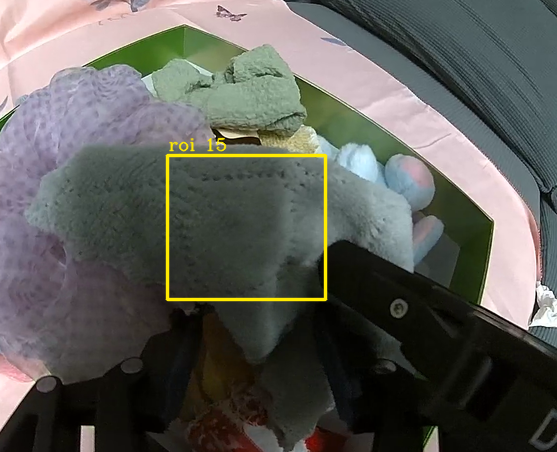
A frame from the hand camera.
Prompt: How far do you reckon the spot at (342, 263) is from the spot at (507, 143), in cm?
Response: 57.3 centimetres or so.

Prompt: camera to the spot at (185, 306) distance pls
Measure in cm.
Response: About 9.2 centimetres.

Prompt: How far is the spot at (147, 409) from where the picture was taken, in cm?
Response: It's roughly 5.8 centimetres from the lens.

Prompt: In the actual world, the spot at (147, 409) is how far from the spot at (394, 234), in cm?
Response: Looks like 8.4 centimetres.

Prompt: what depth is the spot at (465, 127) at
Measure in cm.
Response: Its depth is about 40.6 centimetres.

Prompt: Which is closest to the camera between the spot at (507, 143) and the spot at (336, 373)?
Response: It looks like the spot at (336, 373) is nearer.

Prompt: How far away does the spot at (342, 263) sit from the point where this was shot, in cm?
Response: Depth: 8.5 centimetres.

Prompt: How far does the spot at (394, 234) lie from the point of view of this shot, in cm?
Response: The spot at (394, 234) sits about 8.8 centimetres away.

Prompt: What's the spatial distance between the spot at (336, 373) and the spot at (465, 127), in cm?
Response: Roughly 48.4 centimetres.

